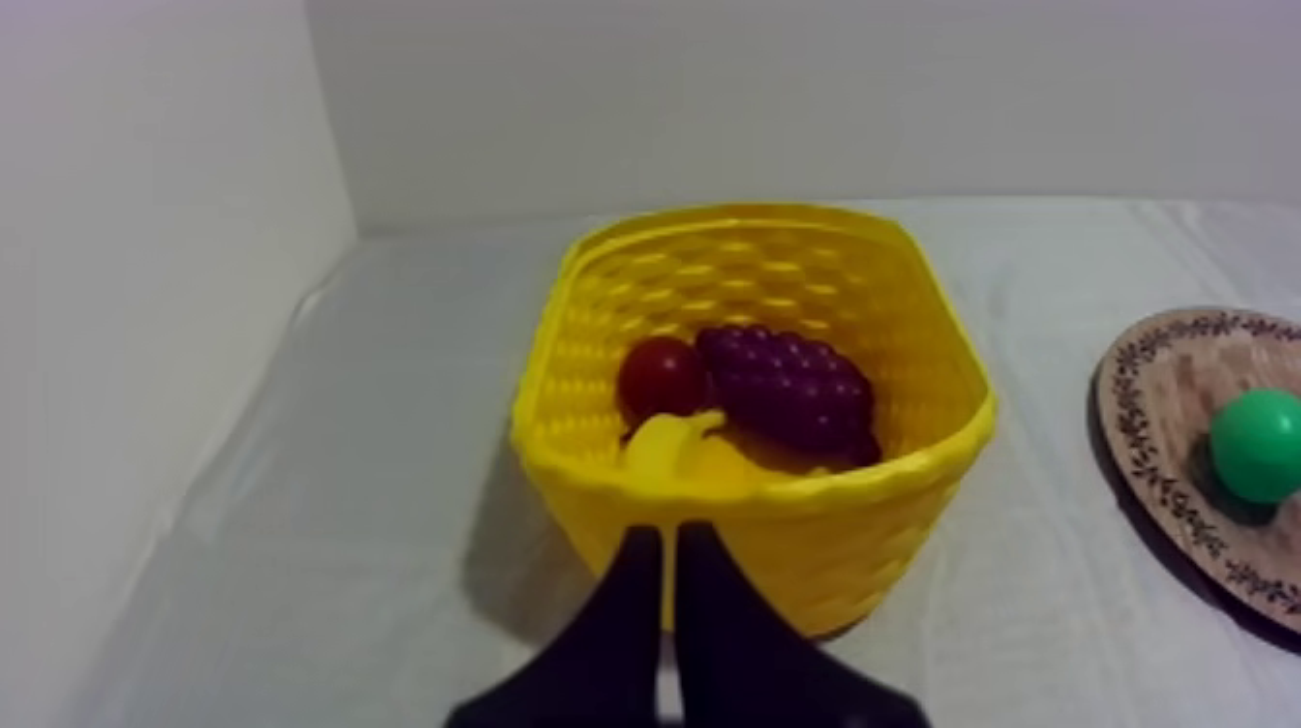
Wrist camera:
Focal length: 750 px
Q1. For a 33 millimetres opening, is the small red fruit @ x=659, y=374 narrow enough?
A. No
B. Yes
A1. A

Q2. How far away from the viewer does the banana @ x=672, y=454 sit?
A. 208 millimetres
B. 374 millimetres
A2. B

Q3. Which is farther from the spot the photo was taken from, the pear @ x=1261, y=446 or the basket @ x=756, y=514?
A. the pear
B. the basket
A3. A

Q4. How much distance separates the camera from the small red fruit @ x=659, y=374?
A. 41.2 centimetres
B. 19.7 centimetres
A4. A

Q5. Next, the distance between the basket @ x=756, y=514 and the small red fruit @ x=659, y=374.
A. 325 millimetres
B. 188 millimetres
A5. B

